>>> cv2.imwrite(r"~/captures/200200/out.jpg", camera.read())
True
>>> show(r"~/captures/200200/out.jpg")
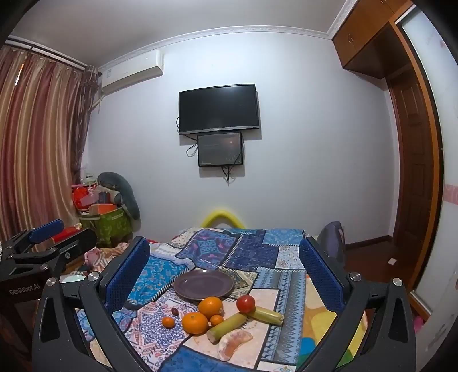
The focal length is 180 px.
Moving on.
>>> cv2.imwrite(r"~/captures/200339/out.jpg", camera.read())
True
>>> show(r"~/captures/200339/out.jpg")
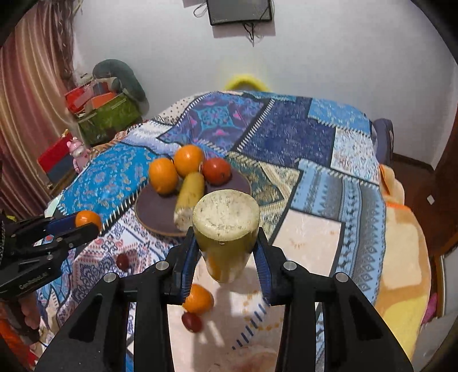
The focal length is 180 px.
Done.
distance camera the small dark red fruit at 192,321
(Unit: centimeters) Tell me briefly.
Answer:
The camera is 15.1 centimetres from the small dark red fruit at 192,321.
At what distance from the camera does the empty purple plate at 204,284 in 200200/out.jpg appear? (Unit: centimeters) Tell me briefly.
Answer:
Maybe 53.9 centimetres.
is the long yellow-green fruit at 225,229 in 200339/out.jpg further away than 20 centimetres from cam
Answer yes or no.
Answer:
No.
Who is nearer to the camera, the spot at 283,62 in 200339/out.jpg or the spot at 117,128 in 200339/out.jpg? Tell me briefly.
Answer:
The spot at 283,62 in 200339/out.jpg, by the look of it.
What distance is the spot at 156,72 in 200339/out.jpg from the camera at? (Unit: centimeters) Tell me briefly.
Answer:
114.2 centimetres, roughly.
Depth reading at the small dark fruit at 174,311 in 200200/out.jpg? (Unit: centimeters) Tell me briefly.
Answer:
Close to 38.9 centimetres.
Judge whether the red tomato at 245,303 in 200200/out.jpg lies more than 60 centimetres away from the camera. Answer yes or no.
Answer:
No.
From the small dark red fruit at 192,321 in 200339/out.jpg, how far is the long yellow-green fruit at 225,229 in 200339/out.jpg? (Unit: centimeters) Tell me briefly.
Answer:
About 13.9 centimetres apart.
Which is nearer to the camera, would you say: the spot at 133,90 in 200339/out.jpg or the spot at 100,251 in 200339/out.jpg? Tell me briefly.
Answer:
The nearer one is the spot at 100,251 in 200339/out.jpg.
